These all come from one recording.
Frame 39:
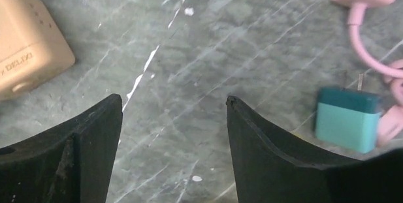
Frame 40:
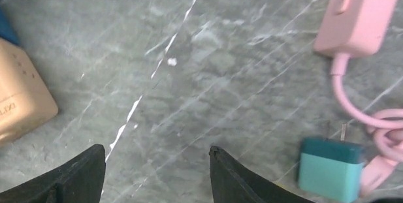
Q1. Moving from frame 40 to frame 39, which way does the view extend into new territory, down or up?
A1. down

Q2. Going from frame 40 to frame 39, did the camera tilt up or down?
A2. down

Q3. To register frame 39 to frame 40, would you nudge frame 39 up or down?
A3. down

